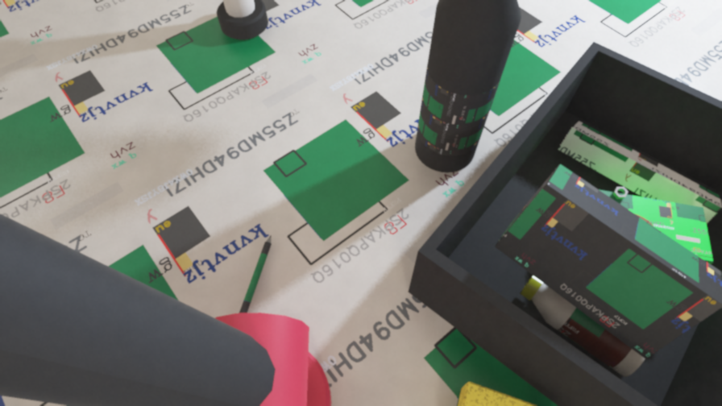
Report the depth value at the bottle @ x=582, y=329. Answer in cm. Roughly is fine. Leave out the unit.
50

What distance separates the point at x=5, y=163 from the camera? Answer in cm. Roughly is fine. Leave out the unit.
67

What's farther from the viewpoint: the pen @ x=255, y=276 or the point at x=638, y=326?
pen @ x=255, y=276

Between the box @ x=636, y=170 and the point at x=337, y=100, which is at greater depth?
point at x=337, y=100

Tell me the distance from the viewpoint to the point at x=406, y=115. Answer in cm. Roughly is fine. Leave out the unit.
72

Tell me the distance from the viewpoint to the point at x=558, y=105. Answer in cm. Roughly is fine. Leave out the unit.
61

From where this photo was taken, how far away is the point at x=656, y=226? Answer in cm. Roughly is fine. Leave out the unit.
54

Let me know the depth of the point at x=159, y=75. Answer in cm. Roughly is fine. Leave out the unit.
76

